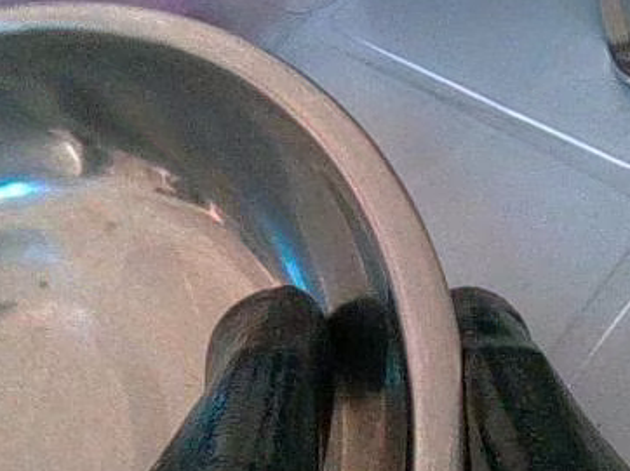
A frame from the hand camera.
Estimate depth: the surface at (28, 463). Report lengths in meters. 0.116 m
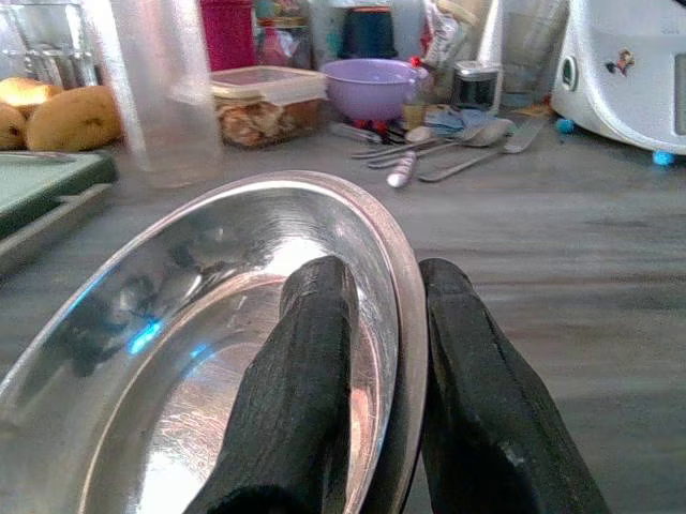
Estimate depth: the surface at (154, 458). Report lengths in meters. 0.139 m
